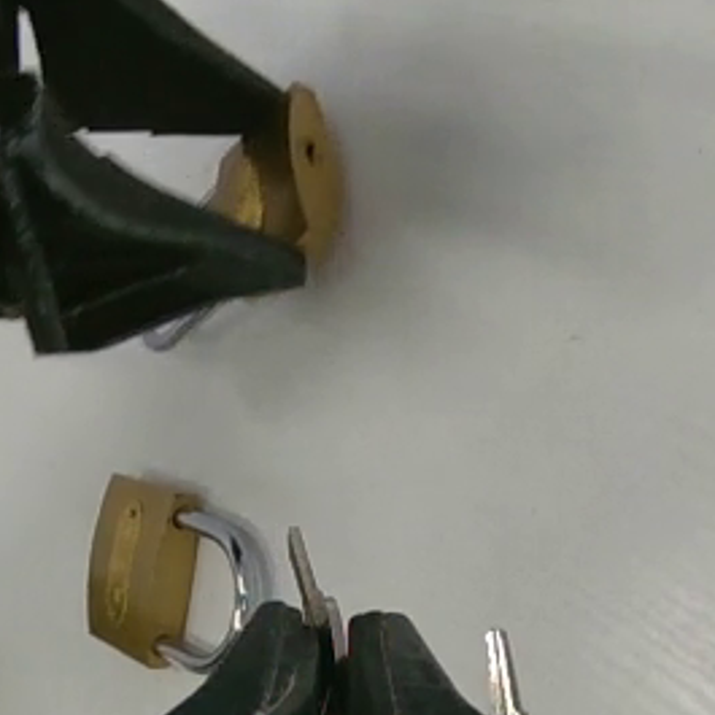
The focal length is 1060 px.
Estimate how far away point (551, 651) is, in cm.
27.1
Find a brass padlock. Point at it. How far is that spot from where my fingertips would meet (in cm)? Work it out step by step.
Where the fingertips would meet: pixel (334, 626), depth: about 14.9 cm
Brass padlock: pixel (138, 554), depth: about 39.6 cm
Ahead = object depth - fingertip depth = 39.6 - 14.9 = 24.7 cm
Right of the fingertips: about -7.7 cm
Down from the fingertips: about 0.4 cm
Straight-line distance = sqrt(ahead^2 + right^2 + down^2) = sqrt(24.7^2 + (-7.7)^2 + 0.4^2) = 25.9 cm
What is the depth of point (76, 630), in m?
0.46
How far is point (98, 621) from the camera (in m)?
0.41
